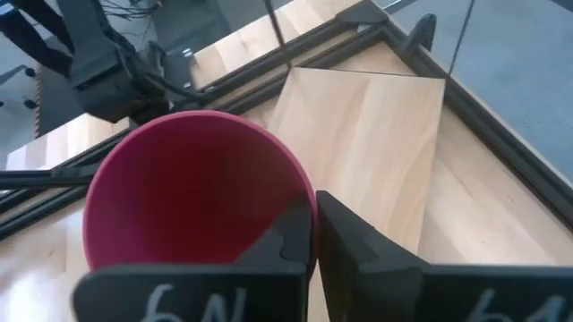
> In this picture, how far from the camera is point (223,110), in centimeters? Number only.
46.0
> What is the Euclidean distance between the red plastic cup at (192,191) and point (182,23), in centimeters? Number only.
191.8
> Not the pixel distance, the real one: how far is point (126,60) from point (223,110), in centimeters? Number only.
14.9
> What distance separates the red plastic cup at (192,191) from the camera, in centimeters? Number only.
13.2
